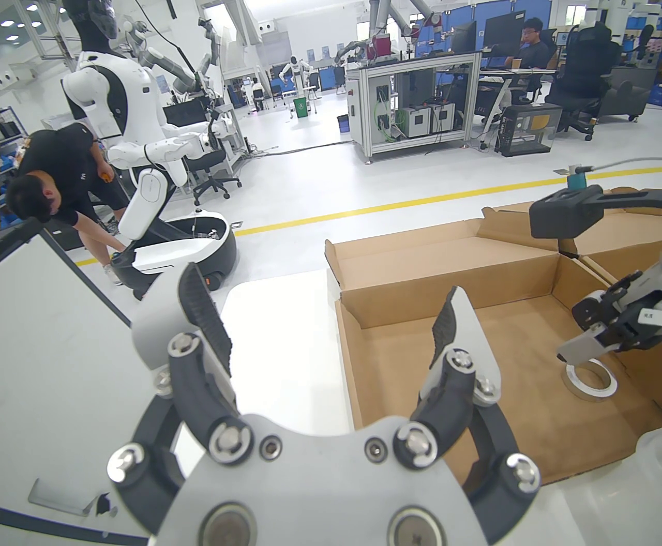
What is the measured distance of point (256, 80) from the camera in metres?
5.681

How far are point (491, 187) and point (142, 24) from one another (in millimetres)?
3867

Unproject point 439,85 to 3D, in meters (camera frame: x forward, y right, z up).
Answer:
(2.952, 1.462, 2.373)

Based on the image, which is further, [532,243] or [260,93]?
[260,93]

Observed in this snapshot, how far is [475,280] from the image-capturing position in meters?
0.336

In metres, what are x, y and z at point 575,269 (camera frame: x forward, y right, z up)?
(0.301, 0.328, 0.009)

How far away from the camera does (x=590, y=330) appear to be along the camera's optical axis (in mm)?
210

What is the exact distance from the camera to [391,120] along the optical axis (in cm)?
266.3

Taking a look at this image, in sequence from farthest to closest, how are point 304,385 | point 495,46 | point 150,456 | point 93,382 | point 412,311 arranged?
1. point 495,46
2. point 93,382
3. point 412,311
4. point 304,385
5. point 150,456

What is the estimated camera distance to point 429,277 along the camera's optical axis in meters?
0.334

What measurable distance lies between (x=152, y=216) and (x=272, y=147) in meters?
3.075

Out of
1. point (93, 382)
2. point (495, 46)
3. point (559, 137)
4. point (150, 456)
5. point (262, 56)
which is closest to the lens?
point (150, 456)

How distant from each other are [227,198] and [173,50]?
84.45 inches

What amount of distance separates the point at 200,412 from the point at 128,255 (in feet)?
5.926

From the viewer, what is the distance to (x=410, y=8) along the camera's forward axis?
2608 mm

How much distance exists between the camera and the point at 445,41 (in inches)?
102.40

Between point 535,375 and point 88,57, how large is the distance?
5.550 ft

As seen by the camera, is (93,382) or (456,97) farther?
(456,97)

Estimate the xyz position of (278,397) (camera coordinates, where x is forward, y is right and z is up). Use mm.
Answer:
(314, -56, -155)

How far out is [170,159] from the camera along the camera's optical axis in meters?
1.055

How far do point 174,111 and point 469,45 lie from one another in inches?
126.81

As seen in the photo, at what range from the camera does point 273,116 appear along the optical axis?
5.521 meters

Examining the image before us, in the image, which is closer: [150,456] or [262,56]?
[150,456]
